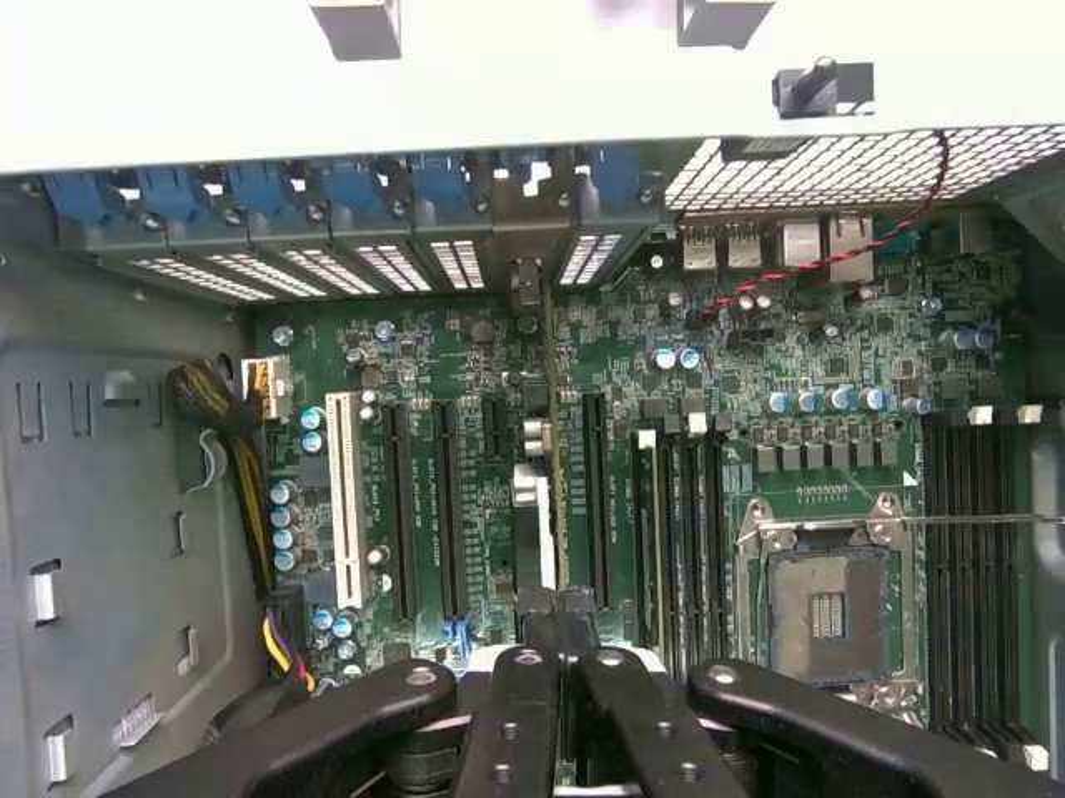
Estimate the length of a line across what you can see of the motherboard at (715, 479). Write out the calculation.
Actual size: about 31.4 cm
Opposite edges: (272, 491), (1024, 471)
Size in pixels = sqrt((1024 - 272)^2 + (491 - 471)^2) = 752 px
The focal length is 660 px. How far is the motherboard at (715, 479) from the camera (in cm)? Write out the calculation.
Depth = focal length * actual size / size in pixels = 660 * 31.4 / 752 = 27.6 cm
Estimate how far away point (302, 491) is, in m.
0.27
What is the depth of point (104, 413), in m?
0.18
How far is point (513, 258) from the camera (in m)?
0.20
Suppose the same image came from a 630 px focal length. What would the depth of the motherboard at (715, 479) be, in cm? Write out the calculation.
Depth = focal length * actual size / size in pixels = 630 * 31.4 / 752 = 26.3 cm
